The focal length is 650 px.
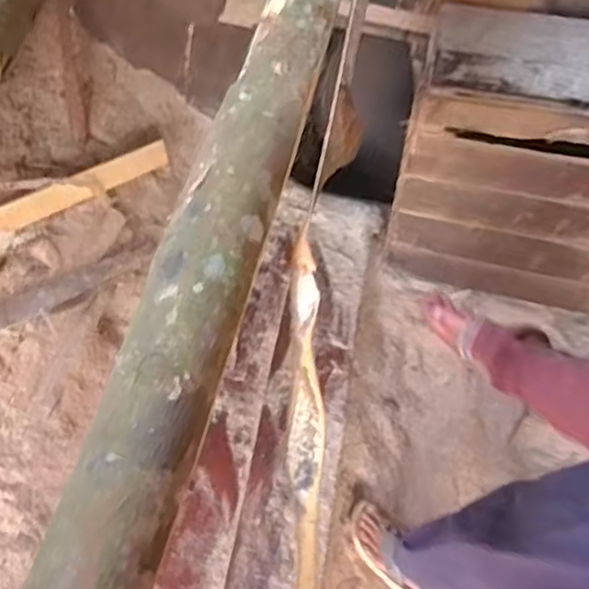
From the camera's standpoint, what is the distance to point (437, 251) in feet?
5.99

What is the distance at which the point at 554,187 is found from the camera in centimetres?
162.4

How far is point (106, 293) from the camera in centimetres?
154.5

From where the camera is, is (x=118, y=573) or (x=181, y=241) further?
(x=181, y=241)

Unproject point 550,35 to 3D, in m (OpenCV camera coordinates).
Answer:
(0.541, -0.561, 1.596)

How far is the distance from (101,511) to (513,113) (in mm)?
1255

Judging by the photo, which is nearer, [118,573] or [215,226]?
[118,573]

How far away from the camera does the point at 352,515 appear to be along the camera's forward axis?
1496 millimetres

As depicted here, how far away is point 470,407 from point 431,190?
22.82 inches

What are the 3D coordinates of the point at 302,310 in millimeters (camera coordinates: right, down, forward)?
(5, 21, 820)

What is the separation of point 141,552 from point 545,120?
4.178 feet

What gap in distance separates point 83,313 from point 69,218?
26.7 centimetres

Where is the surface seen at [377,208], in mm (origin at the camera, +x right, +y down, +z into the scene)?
(222, -244, 1981)

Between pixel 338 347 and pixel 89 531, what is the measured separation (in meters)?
1.14

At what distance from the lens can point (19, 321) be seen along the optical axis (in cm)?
143.8

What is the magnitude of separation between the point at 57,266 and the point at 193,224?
0.89 metres

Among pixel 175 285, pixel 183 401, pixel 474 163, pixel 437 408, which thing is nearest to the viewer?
pixel 183 401

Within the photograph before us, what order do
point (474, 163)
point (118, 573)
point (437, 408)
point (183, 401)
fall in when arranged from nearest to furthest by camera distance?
1. point (118, 573)
2. point (183, 401)
3. point (474, 163)
4. point (437, 408)

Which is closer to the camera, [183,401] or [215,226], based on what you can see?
[183,401]

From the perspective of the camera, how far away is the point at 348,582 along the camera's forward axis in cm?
143.1

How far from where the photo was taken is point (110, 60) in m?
1.80

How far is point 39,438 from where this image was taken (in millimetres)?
1352

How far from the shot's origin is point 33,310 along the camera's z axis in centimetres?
145.2
